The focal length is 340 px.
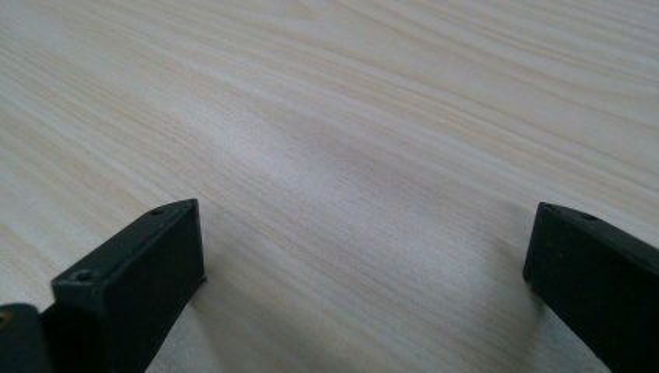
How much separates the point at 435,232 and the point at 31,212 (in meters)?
0.168

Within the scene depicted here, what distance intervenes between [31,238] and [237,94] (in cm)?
10.5

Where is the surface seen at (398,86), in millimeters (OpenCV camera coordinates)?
(34, -48, 160)

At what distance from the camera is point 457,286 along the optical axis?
122 millimetres

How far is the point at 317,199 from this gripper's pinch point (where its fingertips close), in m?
0.029

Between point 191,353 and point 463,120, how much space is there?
0.141 metres

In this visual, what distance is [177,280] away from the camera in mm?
81

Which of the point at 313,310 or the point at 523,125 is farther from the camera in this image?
the point at 523,125

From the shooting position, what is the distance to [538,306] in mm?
118

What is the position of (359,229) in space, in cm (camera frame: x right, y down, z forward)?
(1.2, 1.6, 13.2)

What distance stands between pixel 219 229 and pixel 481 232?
0.336 ft

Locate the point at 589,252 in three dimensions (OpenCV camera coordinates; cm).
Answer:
(5.8, 1.5, 7.5)

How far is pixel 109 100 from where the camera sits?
0.539ft

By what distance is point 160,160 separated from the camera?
0.487 feet

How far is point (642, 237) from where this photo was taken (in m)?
0.127

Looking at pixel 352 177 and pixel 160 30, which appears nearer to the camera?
pixel 352 177

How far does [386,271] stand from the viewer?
0.412 ft

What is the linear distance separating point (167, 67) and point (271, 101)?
60mm

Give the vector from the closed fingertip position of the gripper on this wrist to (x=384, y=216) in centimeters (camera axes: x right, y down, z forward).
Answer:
(1.3, 0.3, 2.2)

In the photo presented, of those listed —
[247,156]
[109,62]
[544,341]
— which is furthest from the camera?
[109,62]

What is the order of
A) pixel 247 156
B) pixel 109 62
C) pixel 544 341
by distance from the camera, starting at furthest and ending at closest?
1. pixel 109 62
2. pixel 247 156
3. pixel 544 341

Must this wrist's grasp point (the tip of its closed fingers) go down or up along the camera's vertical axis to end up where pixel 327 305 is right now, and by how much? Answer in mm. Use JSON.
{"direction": "down", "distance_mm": 34}

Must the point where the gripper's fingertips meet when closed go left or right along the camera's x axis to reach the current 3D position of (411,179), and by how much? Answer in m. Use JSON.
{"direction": "right", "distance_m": 0.025}

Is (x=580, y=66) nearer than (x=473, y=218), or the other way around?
(x=473, y=218)

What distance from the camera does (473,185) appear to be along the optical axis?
0.452 feet

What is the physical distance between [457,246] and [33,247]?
16.9cm

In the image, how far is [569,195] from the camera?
0.442 feet
